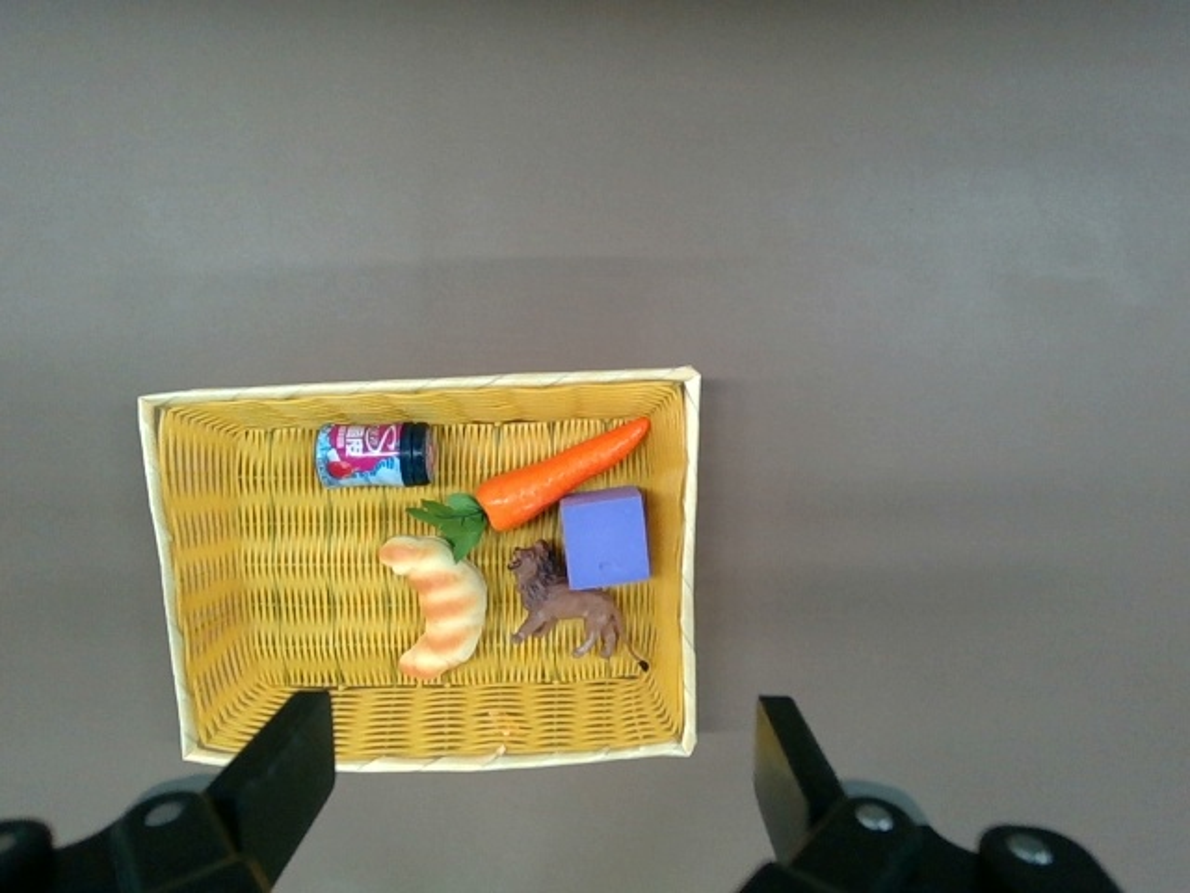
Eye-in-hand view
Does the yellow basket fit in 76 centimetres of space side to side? Yes
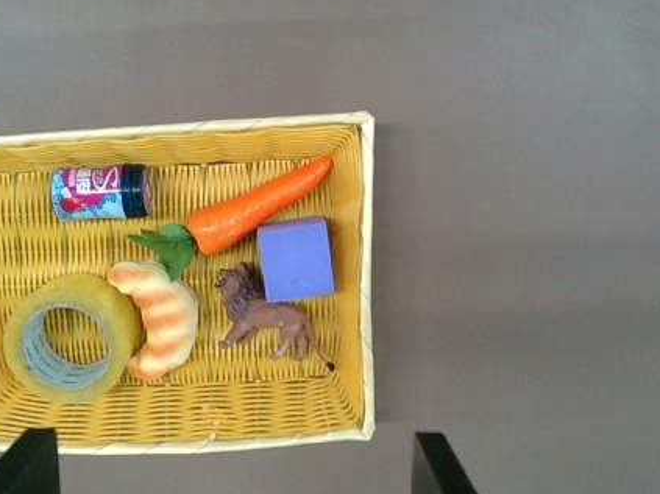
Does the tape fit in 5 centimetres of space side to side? No
